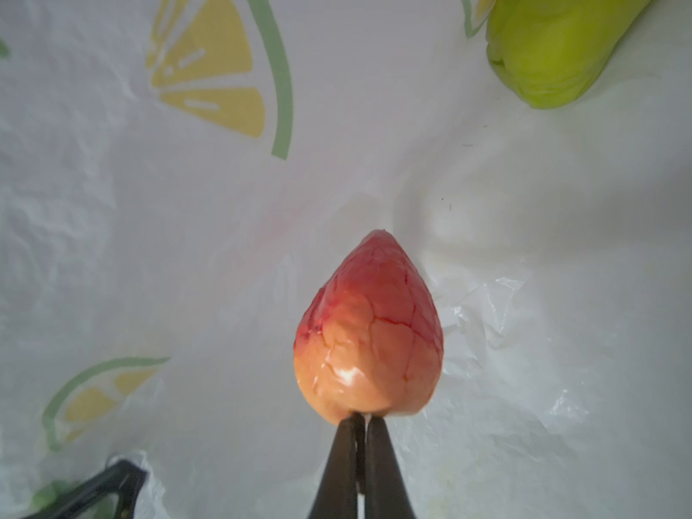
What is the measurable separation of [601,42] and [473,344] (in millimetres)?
142

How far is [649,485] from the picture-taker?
0.119 meters

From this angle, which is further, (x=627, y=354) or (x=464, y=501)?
(x=464, y=501)

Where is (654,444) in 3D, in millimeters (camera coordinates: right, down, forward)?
(127, 72, 120)

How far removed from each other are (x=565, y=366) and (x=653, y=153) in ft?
0.322

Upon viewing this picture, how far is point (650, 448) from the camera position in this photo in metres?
0.120

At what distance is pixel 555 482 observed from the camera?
0.142 metres

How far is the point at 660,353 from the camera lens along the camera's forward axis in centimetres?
12.2

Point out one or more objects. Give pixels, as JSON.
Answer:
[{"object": "red-yellow strawberry", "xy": [371, 332]}, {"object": "bag", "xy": [43, 202]}]

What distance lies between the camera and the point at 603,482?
130 mm

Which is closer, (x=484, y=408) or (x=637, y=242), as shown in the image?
(x=637, y=242)

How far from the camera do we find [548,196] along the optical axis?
0.155 m

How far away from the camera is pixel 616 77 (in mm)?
146

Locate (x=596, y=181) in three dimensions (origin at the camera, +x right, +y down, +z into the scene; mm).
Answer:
(122, -36, 145)

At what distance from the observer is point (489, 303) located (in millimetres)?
167

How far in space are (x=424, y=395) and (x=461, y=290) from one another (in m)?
0.098

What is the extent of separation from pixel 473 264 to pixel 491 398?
0.071 metres
